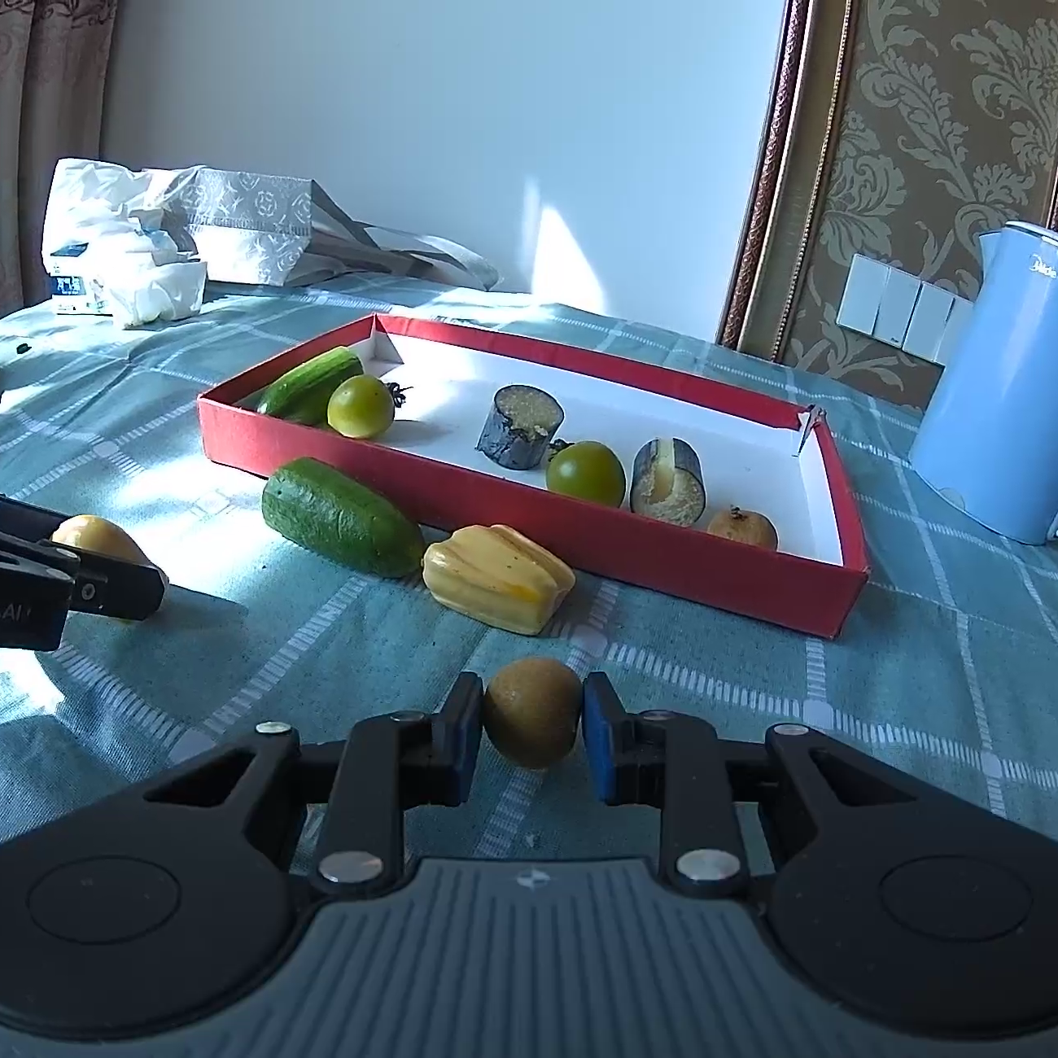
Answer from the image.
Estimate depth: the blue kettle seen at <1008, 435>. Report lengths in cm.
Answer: 34.1 centimetres
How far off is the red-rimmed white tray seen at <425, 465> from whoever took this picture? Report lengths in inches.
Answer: 9.4 inches
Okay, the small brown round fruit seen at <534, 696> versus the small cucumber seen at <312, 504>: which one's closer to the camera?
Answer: the small brown round fruit
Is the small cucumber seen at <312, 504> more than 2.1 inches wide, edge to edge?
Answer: no
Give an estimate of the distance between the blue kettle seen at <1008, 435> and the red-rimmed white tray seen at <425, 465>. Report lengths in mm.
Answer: 408 millimetres
